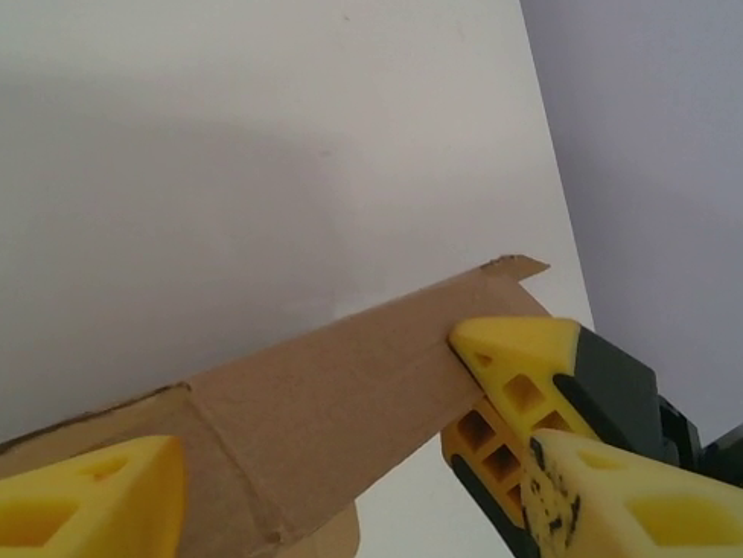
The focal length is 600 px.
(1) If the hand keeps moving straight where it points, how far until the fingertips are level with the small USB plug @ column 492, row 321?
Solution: Not found.
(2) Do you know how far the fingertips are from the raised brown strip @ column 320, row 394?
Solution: 5.4 cm.
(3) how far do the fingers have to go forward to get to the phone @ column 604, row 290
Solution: Not found.
